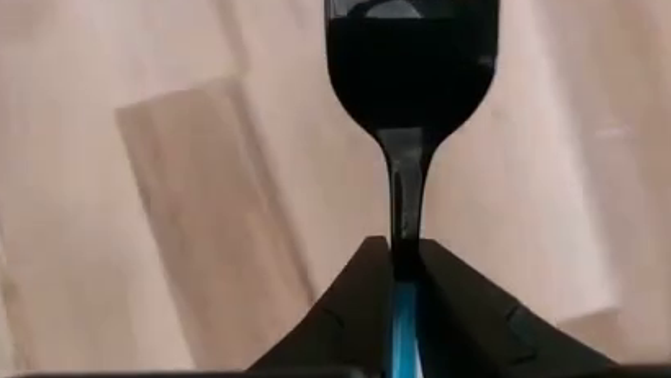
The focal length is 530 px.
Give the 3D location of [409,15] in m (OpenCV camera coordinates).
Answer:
(0.013, -0.030, 0.090)

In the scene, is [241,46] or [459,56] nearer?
[459,56]

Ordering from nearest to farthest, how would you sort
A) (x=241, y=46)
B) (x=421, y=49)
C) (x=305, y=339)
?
(x=305, y=339), (x=421, y=49), (x=241, y=46)

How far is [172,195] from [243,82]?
0.041 metres

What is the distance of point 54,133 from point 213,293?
0.069 m

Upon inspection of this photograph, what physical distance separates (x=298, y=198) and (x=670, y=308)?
0.125 m

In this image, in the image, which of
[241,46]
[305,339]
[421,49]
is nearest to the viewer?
[305,339]

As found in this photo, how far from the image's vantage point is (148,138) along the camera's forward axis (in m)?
0.165

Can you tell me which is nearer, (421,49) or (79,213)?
(421,49)

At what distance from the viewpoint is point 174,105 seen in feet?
0.538

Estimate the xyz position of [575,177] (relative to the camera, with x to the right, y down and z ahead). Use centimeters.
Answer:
(7.6, -0.4, 16.5)

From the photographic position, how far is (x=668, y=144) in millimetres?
164

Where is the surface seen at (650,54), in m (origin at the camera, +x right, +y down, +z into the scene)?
(0.099, -0.042, 0.162)

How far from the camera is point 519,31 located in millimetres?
161

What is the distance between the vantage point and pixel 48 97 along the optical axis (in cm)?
16.4

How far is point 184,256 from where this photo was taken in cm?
16.8

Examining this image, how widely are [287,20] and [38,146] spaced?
0.086 metres

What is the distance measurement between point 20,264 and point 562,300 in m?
0.171

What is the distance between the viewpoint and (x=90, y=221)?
0.167 m

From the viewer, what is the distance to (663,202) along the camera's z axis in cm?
16.6

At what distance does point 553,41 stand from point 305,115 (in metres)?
0.081

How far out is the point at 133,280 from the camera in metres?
0.169

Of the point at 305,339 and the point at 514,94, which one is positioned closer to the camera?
the point at 305,339
